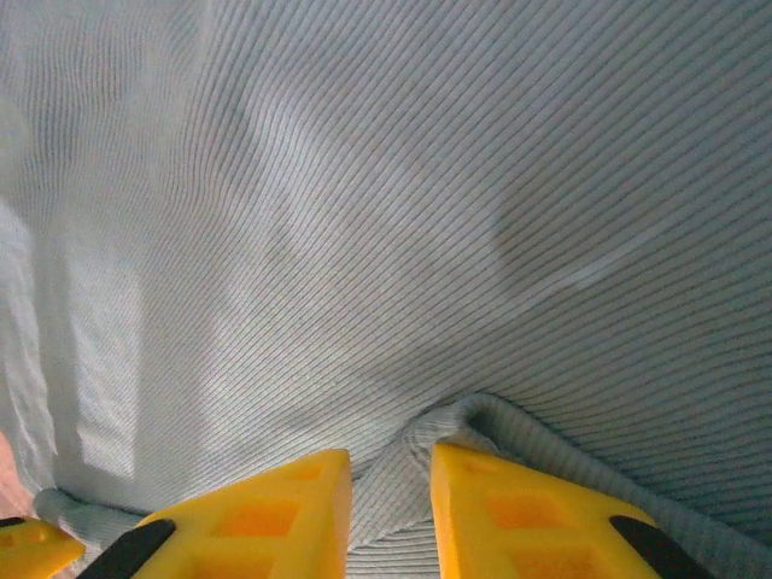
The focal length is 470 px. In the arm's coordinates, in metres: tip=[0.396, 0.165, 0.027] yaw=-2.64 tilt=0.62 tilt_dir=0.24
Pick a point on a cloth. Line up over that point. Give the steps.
Cloth: pixel (298, 223)
Where the gripper would land: (412, 449)
Offset right in the picture ≈ -0.031 m
Offset up in the picture ≈ 0.045 m
Picture right, in the arm's axes = (cos(yaw), sin(yaw)) = (cos(-2.64), sin(-2.64)) = (-0.877, -0.481)
Picture up, in the arm's axes = (-sin(yaw), cos(yaw)) = (0.481, -0.877)
Move = offset right × picture right + offset up × picture up = -0.031 × (-0.877, -0.481) + 0.045 × (0.481, -0.877) = (0.049, -0.025) m
Target = tip + move = (0.396, 0.165) + (0.049, -0.025) = (0.445, 0.140) m
Distance to move = √(0.049² + (-0.025)²) = 0.055 m
Lined up before the move (within 0.02 m)? 0.055 ≥ 0.02, so no
